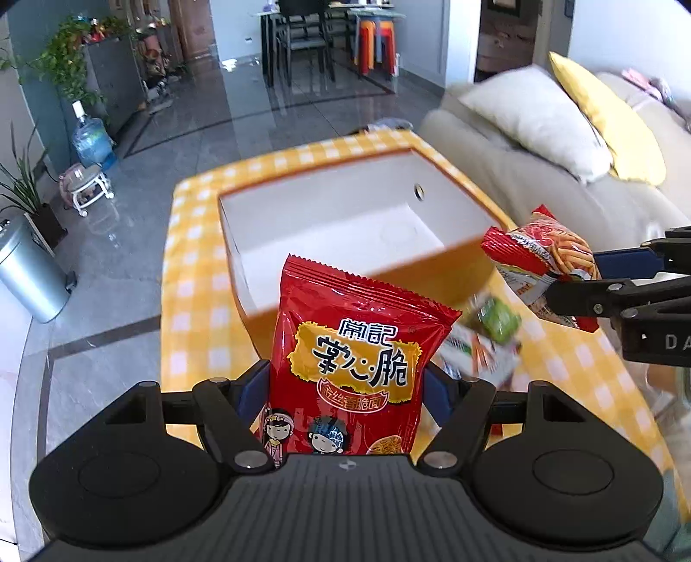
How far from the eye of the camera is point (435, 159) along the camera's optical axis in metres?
0.64

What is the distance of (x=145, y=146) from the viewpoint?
72.66 inches

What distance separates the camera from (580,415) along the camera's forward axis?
0.07 m

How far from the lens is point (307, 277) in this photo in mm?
142

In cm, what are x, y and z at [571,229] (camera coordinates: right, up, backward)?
(45.6, 12.2, -53.6)

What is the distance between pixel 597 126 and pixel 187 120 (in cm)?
261.5

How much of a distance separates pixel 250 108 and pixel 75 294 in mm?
1807

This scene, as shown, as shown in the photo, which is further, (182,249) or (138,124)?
(138,124)

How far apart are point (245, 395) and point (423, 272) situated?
0.764 ft

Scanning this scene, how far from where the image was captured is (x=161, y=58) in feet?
10.77

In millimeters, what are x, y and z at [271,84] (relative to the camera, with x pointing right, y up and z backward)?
(-707, 1894, -2486)

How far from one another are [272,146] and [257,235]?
53.70 inches

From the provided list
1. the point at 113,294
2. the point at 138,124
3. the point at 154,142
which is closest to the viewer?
the point at 113,294

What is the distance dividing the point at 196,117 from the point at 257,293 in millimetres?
2409

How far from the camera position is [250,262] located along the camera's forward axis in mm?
454

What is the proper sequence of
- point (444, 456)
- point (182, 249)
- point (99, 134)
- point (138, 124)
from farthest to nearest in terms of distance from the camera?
point (138, 124)
point (99, 134)
point (182, 249)
point (444, 456)

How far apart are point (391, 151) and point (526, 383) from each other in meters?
0.36

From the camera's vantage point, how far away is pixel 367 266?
44.1cm

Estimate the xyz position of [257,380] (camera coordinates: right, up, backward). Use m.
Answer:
(-0.036, -0.036, -0.120)

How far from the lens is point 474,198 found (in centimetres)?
36.2

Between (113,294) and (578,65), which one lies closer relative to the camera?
(578,65)

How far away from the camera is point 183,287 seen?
43.1 centimetres

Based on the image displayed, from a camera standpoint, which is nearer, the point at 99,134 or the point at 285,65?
the point at 99,134
